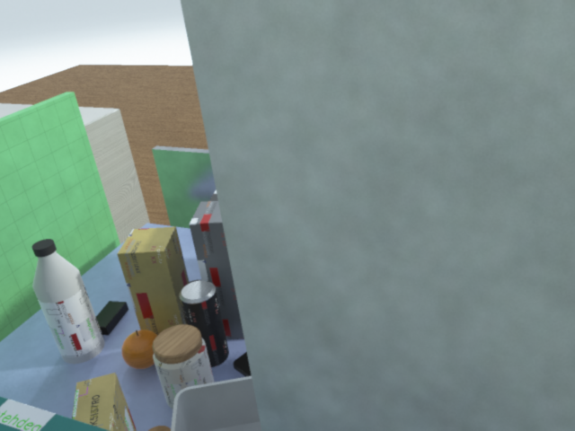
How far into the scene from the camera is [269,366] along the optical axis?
0.37 m

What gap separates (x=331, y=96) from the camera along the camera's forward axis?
0.25 meters

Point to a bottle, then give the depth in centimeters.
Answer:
[66,305], 81.8 centimeters

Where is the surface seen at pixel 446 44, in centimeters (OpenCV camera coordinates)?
(6.4, -6.9, 21.0)

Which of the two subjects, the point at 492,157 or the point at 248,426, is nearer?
the point at 492,157

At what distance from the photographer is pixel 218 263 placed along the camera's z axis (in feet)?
2.64

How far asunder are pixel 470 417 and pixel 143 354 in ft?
2.01

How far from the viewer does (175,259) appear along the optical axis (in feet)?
2.77

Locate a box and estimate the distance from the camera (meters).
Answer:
(154, 277), 0.818 meters

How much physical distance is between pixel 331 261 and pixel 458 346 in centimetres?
8.2

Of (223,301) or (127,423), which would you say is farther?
(223,301)

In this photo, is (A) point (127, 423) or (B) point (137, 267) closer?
(A) point (127, 423)

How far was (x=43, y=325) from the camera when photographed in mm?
968

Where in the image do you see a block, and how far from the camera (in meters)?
(111, 316), 0.936 meters

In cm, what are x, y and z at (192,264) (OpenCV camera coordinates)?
(-19.3, 10.0, 109.1)

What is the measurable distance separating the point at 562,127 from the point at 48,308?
79.2cm

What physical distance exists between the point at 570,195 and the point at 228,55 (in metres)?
0.17

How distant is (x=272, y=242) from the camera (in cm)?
31.2

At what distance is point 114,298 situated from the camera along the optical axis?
101.6 cm

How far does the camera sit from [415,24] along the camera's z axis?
0.696 ft

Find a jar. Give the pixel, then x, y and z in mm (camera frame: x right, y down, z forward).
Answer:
(181,360), at (-140, 192, 706)
